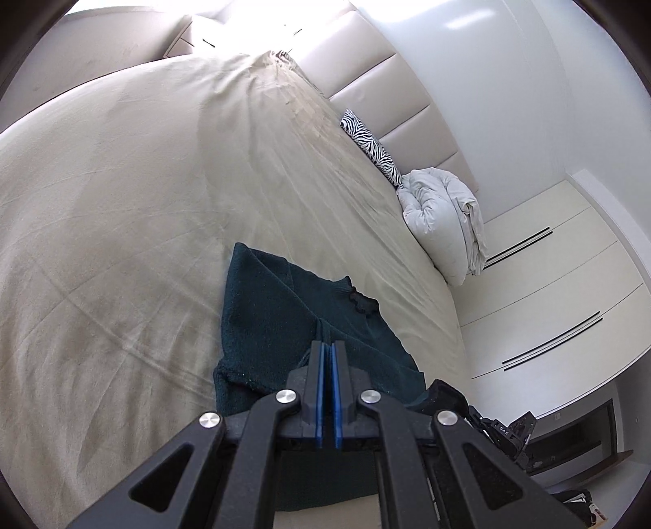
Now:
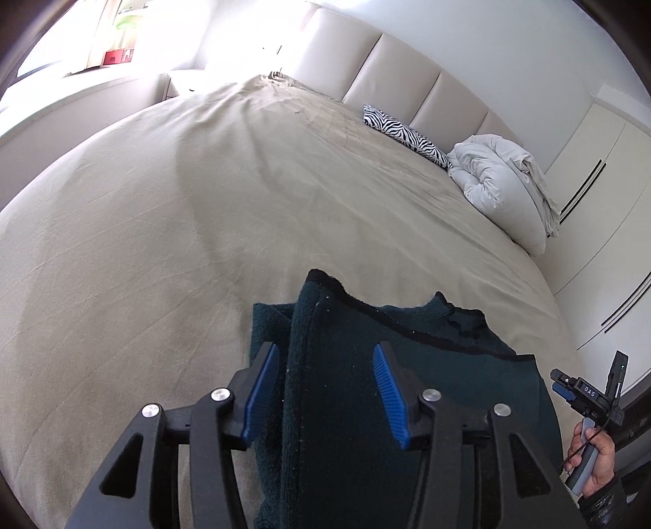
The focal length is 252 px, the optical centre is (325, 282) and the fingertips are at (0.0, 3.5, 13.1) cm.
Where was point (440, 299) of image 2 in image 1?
[346, 281]
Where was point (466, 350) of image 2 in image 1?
[357, 322]
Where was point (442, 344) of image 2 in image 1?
[340, 311]
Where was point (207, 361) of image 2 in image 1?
[204, 267]
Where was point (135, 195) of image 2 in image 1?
[166, 144]
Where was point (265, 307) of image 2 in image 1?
[244, 247]
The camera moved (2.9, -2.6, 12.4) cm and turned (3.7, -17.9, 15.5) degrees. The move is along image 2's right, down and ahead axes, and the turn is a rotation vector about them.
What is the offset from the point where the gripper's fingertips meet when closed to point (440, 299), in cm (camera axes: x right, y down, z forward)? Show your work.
In image 1: (346, 281)
Lens distortion: too large to triangulate
Depth ≈ 29.1 cm
Right of the camera ≈ 14.3 cm
Down from the camera ≈ 2.1 cm
Offset = (right, down, depth) − fingertips = (14.3, 2.1, 29.1) − (0.0, 3.5, 13.1) = (14.3, -1.4, 16.0) cm
Between the fingers? no
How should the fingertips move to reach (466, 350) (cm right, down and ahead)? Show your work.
In image 1: (357, 322)
Lens distortion: too large to triangulate
Depth ≈ 25.4 cm
Right of the camera ≈ 16.4 cm
Down from the camera ≈ 7.9 cm
Offset = (right, down, depth) − fingertips = (16.4, 7.9, 25.4) − (0.0, 3.5, 13.1) = (16.4, 4.4, 12.3) cm
Between the fingers? no
